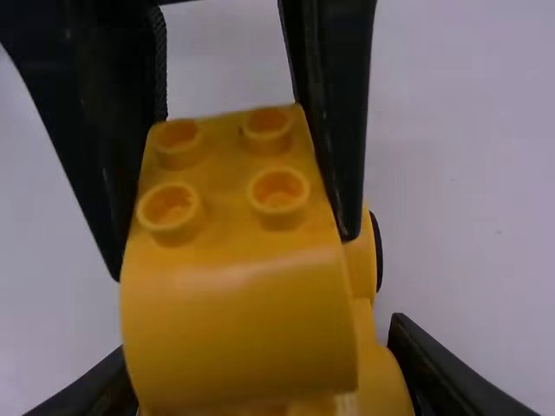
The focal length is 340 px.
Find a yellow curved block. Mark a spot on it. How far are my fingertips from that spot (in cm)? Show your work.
Where the fingertips would meet: pixel (281, 336), depth ~ 9.5 cm
Yellow curved block: pixel (238, 316), depth ~ 4.8 cm
Ahead = object depth - fingertip depth = 4.8 - 9.5 = -4.7 cm
Right of the fingertips ~ -0.6 cm
Down from the fingertips ~ -2.0 cm
Straight-line distance = sqrt(ahead**2 + right**2 + down**2) = sqrt((-4.7)**2 + (-0.6)**2 + (-2.0)**2) = 5.1 cm
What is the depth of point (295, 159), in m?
0.06
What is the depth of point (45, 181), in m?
0.16
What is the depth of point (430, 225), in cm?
12.5
